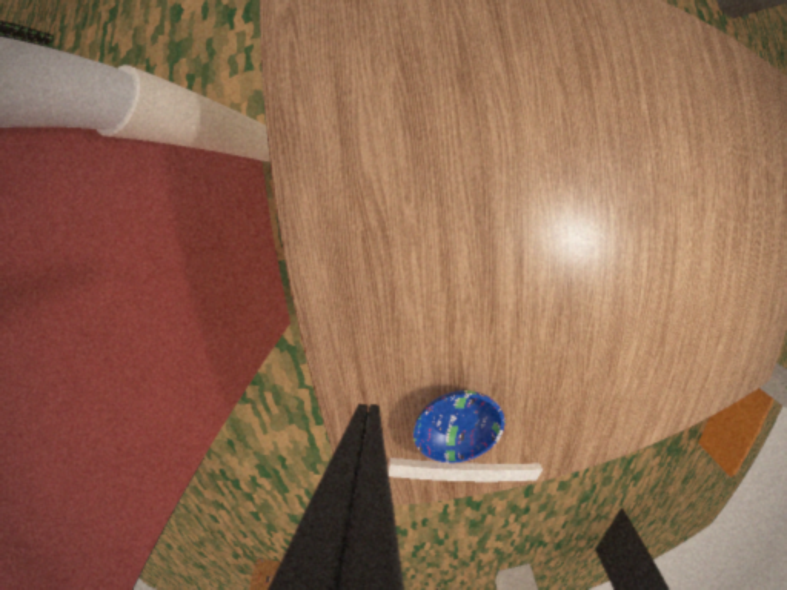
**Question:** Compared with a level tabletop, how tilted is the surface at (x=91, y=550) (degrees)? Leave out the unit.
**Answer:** 90

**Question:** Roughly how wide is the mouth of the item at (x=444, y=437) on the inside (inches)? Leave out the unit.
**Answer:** 4.0

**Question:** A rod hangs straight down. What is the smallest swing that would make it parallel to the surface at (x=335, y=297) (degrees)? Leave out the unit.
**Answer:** 90

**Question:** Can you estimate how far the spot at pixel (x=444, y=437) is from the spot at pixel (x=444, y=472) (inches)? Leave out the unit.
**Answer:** 2.4

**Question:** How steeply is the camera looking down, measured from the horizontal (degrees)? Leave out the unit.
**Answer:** 72

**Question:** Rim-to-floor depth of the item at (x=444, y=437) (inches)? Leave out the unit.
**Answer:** 1.1

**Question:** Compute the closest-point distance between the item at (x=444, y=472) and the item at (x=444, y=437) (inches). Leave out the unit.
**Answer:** 1.2

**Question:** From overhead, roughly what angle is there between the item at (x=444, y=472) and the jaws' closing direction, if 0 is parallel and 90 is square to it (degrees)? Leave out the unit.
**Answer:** 8

